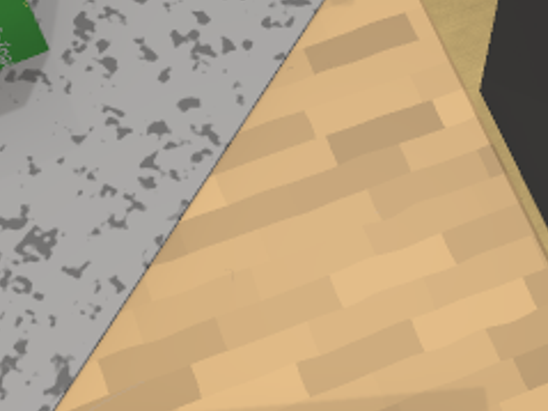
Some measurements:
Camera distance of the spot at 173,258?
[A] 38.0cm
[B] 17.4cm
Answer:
A
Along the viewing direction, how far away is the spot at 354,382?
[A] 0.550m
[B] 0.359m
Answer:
B
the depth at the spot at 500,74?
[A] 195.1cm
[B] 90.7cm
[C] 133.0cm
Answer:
C
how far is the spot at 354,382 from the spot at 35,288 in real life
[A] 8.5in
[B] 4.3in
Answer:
B
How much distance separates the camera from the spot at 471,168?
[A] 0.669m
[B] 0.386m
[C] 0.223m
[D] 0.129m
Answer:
B
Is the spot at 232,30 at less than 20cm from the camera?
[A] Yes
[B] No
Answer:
B
